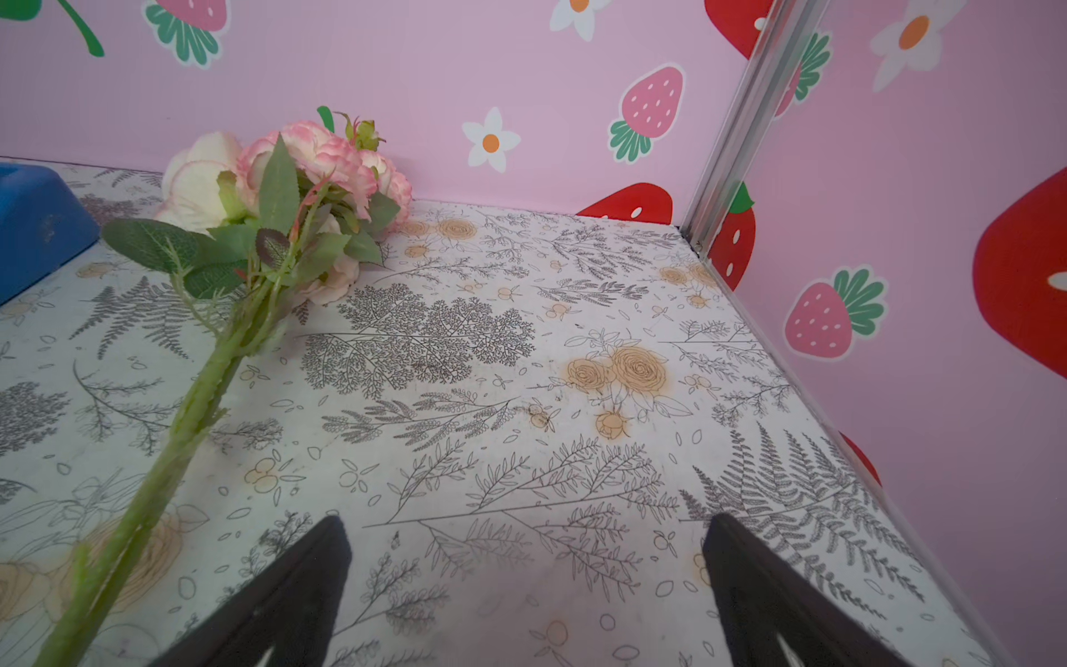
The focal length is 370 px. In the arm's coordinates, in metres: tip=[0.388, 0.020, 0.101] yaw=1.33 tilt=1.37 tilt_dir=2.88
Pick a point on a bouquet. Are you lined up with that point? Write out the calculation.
Bouquet: pixel (264, 230)
Going straight down, the gripper lands at: (499, 648)
Gap right in the image ≈ -0.163 m
Gap up in the image ≈ 0.170 m
Image right, in the arm's axes = (cos(yaw), sin(yaw)) = (cos(1.33), sin(1.33)) = (0.238, 0.971)
Image up, in the arm's axes = (-sin(yaw), cos(yaw)) = (-0.971, 0.238)
Move = gap right × image right + gap up × image up = -0.163 × (0.238, 0.971) + 0.170 × (-0.971, 0.238) = (-0.204, -0.118) m
Goal = tip + move = (0.388, 0.020) + (-0.204, -0.118) = (0.184, -0.098) m
Length of the move = √((-0.204)² + (-0.118)²) = 0.236 m
Lined up (within 0.02 m)? 0.236 ≥ 0.02, so no
